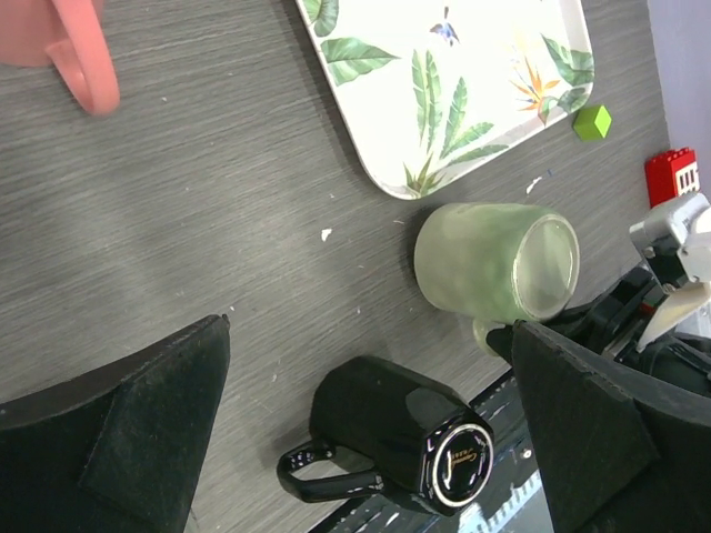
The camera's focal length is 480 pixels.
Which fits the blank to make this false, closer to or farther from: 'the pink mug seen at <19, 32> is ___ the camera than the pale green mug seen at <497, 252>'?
farther from
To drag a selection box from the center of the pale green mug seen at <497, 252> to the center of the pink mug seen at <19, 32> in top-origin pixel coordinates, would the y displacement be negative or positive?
negative
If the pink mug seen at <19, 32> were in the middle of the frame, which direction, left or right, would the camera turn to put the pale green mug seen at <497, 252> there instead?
right
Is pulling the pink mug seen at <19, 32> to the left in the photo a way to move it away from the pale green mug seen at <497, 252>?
yes
